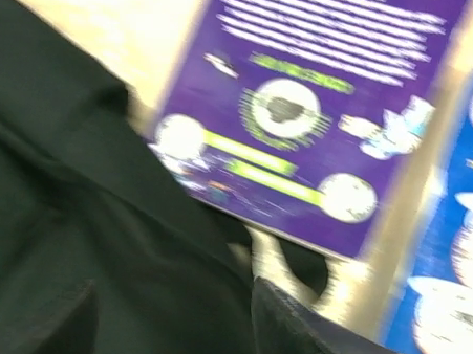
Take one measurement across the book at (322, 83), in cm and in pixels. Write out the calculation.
Actual size ~ 13.0 cm
Endpoints: (197, 27), (424, 129)
Size in pixels = sqrt((424 - 197)**2 + (129 - 27)**2) = 249 px
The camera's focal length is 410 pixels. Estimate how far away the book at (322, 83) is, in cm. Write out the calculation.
Depth = focal length * actual size / size in pixels = 410 * 13.0 / 249 = 21.4 cm
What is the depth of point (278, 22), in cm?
21.9
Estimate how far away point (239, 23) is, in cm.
22.3
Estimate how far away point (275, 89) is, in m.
0.218
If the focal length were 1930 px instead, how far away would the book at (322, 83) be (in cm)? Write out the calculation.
Depth = focal length * actual size / size in pixels = 1930 * 13.0 / 249 = 100.8 cm
